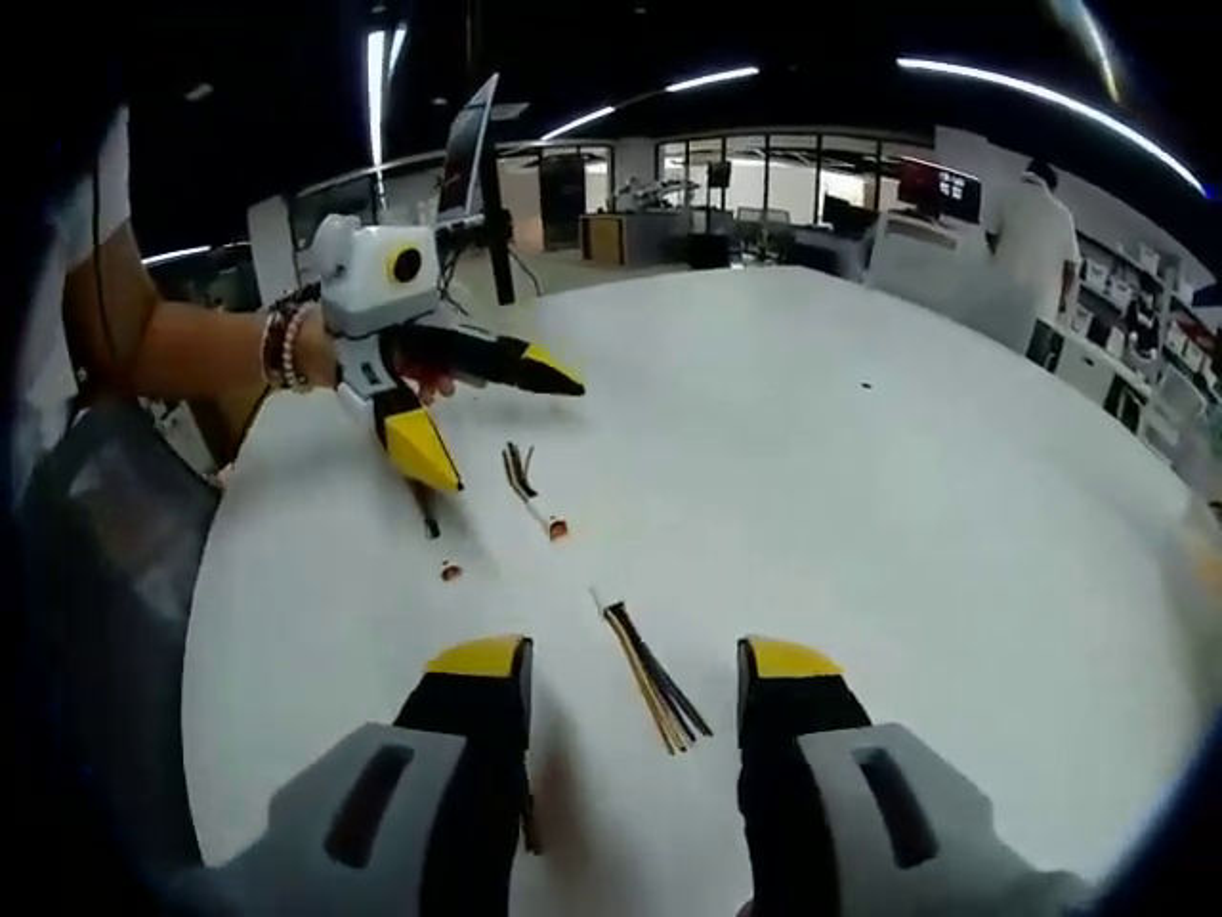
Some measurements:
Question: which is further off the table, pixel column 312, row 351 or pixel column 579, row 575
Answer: Pixel column 312, row 351 is higher.

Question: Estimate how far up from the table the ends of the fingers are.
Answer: The drop is 3.0 cm.

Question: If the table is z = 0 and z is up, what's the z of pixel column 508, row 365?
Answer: Its height is 5.3 cm.

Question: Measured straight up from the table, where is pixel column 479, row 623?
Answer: It's 0.0 cm up.

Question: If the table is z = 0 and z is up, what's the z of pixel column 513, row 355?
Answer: It's 5.8 cm up.

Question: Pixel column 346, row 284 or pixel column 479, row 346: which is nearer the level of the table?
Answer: It's pixel column 479, row 346.

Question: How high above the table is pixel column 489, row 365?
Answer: It's 5.5 cm up.

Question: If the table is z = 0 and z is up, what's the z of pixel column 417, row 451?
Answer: Its height is 5.4 cm.

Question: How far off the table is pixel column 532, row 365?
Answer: It's 5.2 cm up.

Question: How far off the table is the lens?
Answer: The camera is at 15.2 cm.

